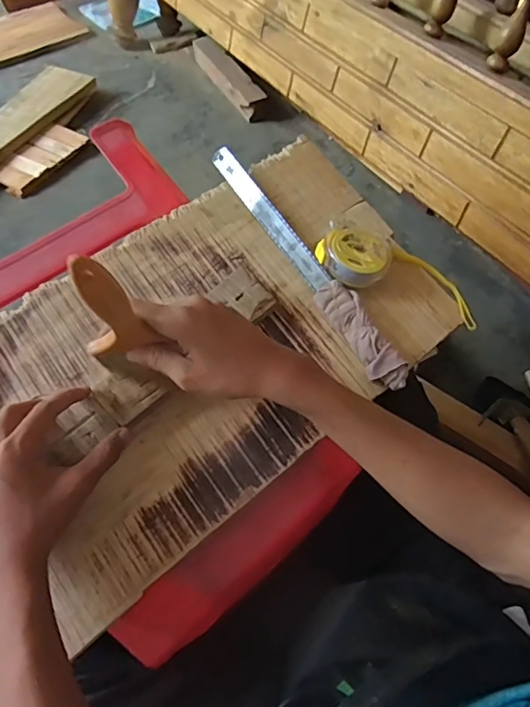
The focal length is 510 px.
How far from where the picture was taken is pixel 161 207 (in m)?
0.554

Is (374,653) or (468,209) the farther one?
(468,209)

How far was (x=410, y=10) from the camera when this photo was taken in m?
0.735

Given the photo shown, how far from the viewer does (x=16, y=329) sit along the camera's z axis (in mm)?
460

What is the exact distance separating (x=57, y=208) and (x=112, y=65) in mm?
492

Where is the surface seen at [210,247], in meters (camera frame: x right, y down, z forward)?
(-0.051, -0.105, 0.507)

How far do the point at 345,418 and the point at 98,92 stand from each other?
3.910 feet

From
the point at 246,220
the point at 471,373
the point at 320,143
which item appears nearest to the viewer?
the point at 246,220

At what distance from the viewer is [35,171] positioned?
105.2 cm

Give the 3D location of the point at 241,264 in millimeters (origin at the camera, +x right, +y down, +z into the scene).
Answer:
(-21, -87, 501)

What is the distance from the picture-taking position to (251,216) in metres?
0.520

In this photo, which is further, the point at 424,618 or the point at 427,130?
the point at 427,130

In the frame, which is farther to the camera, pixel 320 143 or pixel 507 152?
pixel 320 143

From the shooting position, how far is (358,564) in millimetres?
437

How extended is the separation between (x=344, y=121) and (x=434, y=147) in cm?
17.7

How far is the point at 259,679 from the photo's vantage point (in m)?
0.438

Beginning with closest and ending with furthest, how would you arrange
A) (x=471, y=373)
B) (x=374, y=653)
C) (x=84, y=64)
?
1. (x=374, y=653)
2. (x=471, y=373)
3. (x=84, y=64)

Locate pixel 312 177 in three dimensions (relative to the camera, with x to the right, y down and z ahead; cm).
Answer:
(5.4, -19.3, 54.9)

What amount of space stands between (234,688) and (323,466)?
0.664 feet

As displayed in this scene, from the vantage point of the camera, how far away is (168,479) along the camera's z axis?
0.418 metres

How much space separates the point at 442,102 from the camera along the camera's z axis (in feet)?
2.119

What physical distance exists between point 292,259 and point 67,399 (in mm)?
239

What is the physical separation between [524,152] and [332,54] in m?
0.354
